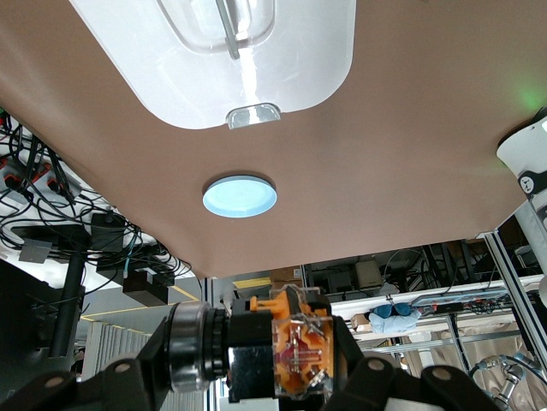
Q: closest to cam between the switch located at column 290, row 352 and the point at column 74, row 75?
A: switch located at column 290, row 352
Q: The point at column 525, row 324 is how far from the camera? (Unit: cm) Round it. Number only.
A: 114
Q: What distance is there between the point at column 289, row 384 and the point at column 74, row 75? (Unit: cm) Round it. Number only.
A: 55
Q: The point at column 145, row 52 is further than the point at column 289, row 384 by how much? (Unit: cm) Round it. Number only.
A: 19
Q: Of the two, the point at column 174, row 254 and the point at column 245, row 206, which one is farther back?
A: point at column 174, row 254
